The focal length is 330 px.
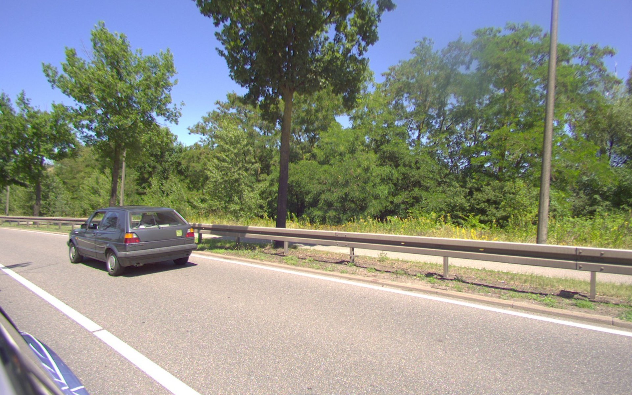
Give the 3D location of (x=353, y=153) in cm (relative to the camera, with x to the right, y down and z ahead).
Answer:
(264, -259, 2056)

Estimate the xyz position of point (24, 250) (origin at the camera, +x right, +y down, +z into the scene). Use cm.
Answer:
(-959, 176, 1100)

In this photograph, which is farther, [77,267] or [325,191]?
[325,191]

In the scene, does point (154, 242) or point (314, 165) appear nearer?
point (154, 242)

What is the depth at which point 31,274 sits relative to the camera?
703 cm

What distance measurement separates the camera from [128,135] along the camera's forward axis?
54.2ft

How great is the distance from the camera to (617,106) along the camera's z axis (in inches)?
759

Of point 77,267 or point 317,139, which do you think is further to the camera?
point 317,139

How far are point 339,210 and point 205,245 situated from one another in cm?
1248

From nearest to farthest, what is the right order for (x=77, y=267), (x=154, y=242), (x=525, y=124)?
1. (x=154, y=242)
2. (x=77, y=267)
3. (x=525, y=124)

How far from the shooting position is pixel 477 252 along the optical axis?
5117mm

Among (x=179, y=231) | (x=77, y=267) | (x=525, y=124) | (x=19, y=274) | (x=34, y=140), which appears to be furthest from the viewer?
(x=34, y=140)

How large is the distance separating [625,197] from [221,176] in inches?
871

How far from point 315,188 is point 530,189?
34.2 feet

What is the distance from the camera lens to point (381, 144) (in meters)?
20.3

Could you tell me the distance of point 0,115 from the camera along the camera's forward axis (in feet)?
72.6

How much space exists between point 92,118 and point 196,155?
719 inches

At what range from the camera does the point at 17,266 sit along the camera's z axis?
26.0 feet

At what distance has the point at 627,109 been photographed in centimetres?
1815

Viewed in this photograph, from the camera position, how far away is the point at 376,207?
59.5ft

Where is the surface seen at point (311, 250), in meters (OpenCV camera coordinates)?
(0.01, 1.52, 9.41)

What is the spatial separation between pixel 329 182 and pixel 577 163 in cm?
1279

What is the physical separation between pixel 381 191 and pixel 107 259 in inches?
592
